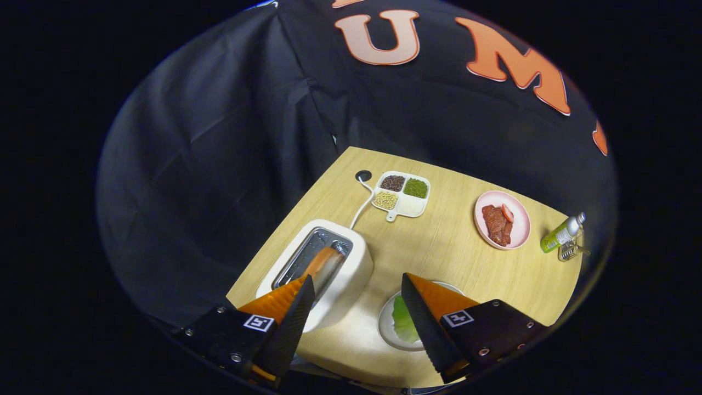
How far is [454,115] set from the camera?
0.463 meters

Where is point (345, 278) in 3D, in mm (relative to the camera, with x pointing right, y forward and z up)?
(-15, 235, -121)

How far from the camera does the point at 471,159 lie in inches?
21.99

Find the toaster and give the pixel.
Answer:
(351, 276)

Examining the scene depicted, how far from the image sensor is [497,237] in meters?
0.348

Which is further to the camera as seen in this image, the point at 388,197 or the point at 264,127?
the point at 264,127

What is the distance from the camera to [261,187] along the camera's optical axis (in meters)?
0.739

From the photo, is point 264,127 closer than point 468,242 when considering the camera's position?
No

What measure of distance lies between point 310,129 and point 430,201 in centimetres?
67.8

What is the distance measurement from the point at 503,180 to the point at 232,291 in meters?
1.030

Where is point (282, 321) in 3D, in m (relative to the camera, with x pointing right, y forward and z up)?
(-0.040, 0.072, -0.073)

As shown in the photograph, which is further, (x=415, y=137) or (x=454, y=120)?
(x=415, y=137)

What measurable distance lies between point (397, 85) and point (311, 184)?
72.8cm

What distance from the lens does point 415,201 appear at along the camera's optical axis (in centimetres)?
48.0

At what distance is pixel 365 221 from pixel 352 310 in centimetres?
26.4

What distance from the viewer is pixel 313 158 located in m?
0.917

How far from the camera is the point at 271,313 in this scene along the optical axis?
0.258 feet

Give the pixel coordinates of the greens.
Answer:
(403,320)

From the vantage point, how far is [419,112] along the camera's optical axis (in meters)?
0.555
